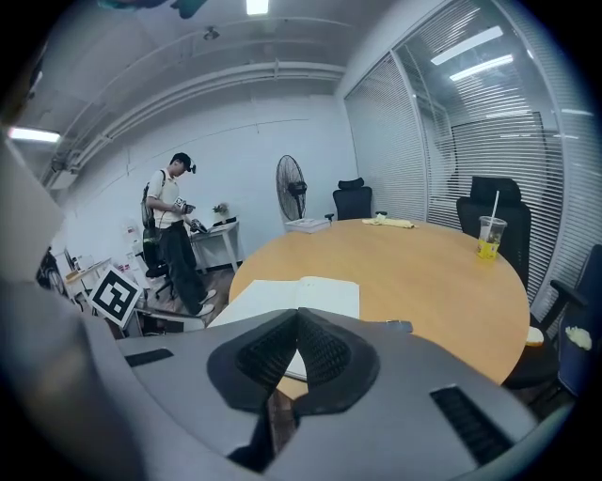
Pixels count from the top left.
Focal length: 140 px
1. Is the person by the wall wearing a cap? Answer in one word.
Yes
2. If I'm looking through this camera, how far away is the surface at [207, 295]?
1.48 metres
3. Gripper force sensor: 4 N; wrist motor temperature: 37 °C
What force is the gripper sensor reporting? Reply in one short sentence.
The gripper force sensor reads 4 N.
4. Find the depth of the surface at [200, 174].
1.74 metres
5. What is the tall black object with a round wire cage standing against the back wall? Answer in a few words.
An electric fan
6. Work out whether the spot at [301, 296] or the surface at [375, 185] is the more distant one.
the surface at [375, 185]
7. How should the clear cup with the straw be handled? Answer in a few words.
Gently, keeping it upright
